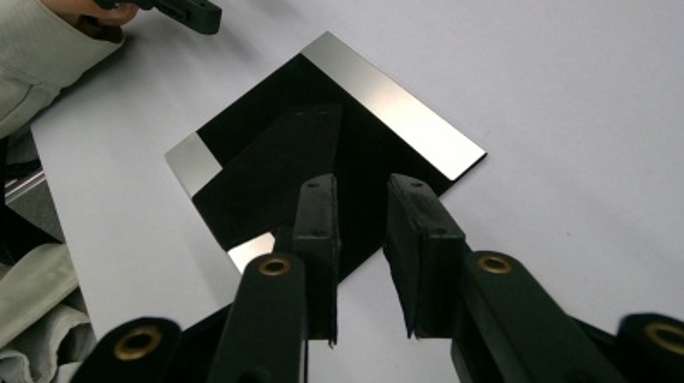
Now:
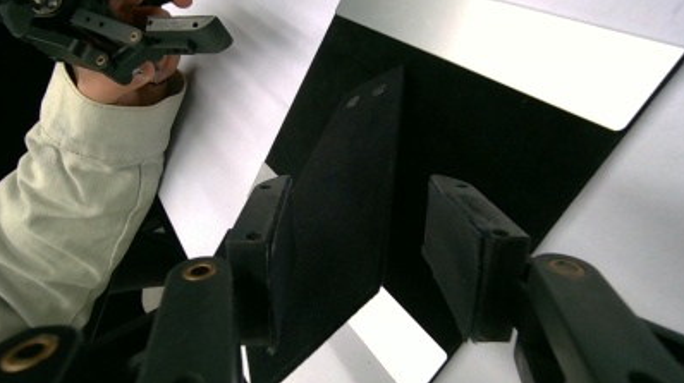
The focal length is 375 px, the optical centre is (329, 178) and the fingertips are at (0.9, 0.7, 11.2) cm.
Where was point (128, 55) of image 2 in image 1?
out of view
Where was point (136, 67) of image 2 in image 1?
[120, 2]
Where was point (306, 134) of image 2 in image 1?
[246, 123]
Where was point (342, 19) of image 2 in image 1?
[304, 58]
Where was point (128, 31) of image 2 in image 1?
out of view
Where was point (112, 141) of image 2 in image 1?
[28, 47]
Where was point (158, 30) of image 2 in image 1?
out of view
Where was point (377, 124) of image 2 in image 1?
[320, 129]
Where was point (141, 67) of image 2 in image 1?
[122, 5]
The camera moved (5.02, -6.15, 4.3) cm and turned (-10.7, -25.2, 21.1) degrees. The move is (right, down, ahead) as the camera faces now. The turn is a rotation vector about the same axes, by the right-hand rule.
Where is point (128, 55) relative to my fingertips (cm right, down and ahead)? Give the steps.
Same point in image 1: out of view, so can't triangulate
Depth by eye ~ 21.2 cm
Right of the camera = (x - centre x) * depth / focal length = (128 - 329) * 21.2 / 375 = -11.4 cm
Down from the camera = (y - centre y) * depth / focal length = (55 - 178) * 21.2 / 375 = -7.0 cm
From the fingertips = (right, down, depth) - fingertips = (-11.4, -7.0, 21.2) - (0.9, 0.7, 11.2) = (-12.3, -7.7, 10.0) cm
Is that point where the fingertips would close? no
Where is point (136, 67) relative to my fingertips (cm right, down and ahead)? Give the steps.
Same point in image 1: (120, 2)
Lens distortion: small
Without the rotation = (120, 2) rotated by (10.7, 25.2, -21.1) degrees = (237, 2)
Disparity in x = 237 - 136 = 101 px
Pixels from centre = 237 - 329 = -92 px
Depth = (focal length * move right - pixels from centre * move ahead) / disparity = (375 * 5.02 - (-92) * 4.3) / 101 = (1882.5 - (-395.6)) / 101 = 2278.1 / 101 = 22.6 cm
Right of the camera = (x - centre x) * depth / focal length = (136 - 329) * 22.6 / 375 = -11.6 cm
Down from the camera = (y - centre y) * depth / focal length = (67 - 178) * 22.6 / 375 = -6.7 cm
From the fingertips = (right, down, depth) - fingertips = (-11.6, -6.7, 22.6) - (0.9, 0.7, 11.2) = (-12.5, -7.4, 11.4) cm
Is that point where the fingertips would close? no
